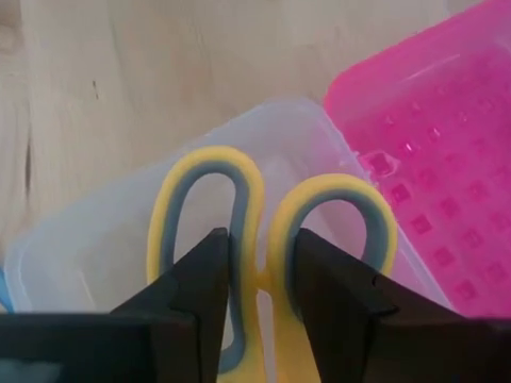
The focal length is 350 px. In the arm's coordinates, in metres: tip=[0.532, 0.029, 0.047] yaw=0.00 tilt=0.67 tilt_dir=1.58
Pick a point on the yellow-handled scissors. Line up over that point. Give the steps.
Yellow-handled scissors: pixel (256, 202)
Where the gripper would land: (261, 249)
Offset right in the image: about -0.002 m
Offset up in the image: about 0.012 m
Image right, in the arm's axes = (cos(yaw), sin(yaw)) = (cos(0.00), sin(0.00)) = (1.000, 0.000)
Image up, in the arm's axes = (-sin(yaw), cos(yaw)) = (0.000, 1.000)
Move = offset right * image right + offset up * image up = -0.002 * (1.000, 0.000) + 0.012 * (0.000, 1.000) = (-0.002, 0.012) m
New position = tip + move = (0.532, 0.029) + (-0.002, 0.012) = (0.530, 0.041) m
Distance to move = sqrt((-0.002)^2 + 0.012^2) = 0.012 m
Lined up already (within 0.02 m)? 0.012 < 0.02, so yes
